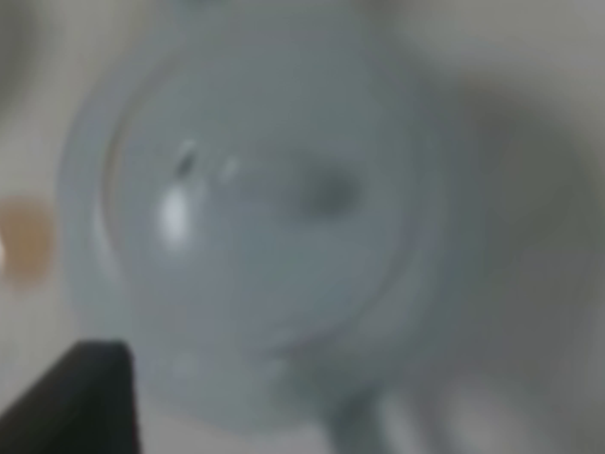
> 200 mm: is the lid at (269, 155) wider than that? True or false?
False.
> If you stretched a string from the tea drop at (14, 228) straight to the lid at (269, 155), how long would it be, in millimetres? Leave out the unit.
56
> what is distance of the lid at (269, 155) to the camera
I need it in millimetres. Leave out the unit.
225
